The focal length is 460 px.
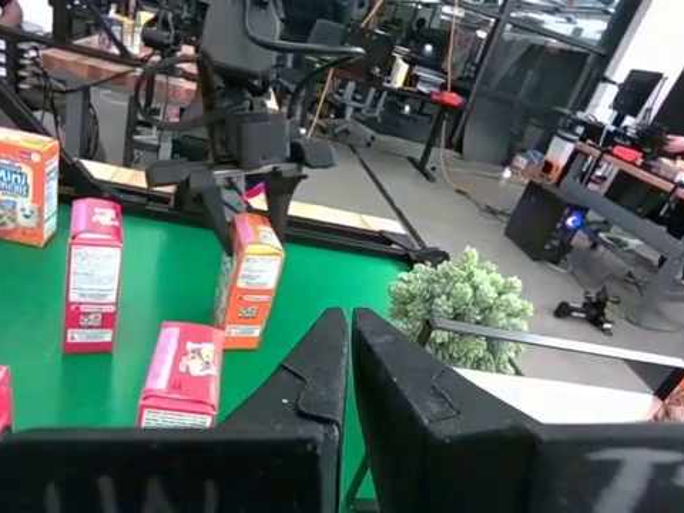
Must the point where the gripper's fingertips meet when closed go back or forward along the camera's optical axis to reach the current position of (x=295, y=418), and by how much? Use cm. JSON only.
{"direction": "back", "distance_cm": 5.0}

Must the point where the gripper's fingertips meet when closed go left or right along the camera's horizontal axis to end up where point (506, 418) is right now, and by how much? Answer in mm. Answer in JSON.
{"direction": "right", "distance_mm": 17}

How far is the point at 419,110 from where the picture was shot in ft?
16.30

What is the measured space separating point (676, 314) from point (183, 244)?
12.609 feet

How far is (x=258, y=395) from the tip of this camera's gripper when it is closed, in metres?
0.05

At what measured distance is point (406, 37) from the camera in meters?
4.54

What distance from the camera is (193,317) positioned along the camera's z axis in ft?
1.66

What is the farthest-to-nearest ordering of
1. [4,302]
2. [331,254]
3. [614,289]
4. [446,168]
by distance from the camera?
[446,168]
[614,289]
[331,254]
[4,302]

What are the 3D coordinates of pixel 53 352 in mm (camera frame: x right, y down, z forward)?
(-259, 86, 402)

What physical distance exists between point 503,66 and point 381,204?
86.98 inches

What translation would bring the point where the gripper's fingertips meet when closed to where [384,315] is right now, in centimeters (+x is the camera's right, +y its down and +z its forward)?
(5.1, 6.0, 51.9)

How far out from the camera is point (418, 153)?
5.18 metres

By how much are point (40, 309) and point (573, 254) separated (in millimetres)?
4053

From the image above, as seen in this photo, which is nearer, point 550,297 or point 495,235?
point 550,297

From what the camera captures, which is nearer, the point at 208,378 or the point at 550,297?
the point at 208,378

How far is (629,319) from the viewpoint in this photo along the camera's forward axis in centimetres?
312.0

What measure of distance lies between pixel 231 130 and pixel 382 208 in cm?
328.1

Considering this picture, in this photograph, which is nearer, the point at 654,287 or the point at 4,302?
the point at 4,302

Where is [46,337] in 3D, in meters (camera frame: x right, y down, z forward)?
(-0.275, 0.075, 0.415)

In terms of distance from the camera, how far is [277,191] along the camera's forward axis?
1.509ft

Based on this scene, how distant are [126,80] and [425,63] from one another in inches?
141.81

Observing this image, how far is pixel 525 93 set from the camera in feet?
15.86

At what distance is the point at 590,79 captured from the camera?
4754 mm

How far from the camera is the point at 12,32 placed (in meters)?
1.59

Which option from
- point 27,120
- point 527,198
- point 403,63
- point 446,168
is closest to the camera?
point 27,120

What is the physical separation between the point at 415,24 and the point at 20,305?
15.583ft

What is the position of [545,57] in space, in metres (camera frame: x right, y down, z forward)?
(1.990, -1.957, 4.694)
